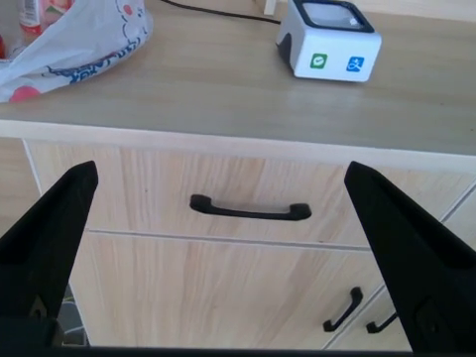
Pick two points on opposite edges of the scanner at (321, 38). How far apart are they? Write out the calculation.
Physical span: about 12.8 cm
Edge pixels: (277, 35), (381, 44)
Span in pixels = sqrt((381 - 277)^2 + (44 - 35)^2) = 104 px
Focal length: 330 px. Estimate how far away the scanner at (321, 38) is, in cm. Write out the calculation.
Depth = focal length * physical span / span in pixels = 330 * 12.8 / 104 = 40.6 cm
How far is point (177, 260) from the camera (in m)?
0.426
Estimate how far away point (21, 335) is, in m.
0.063
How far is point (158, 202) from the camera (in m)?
0.353
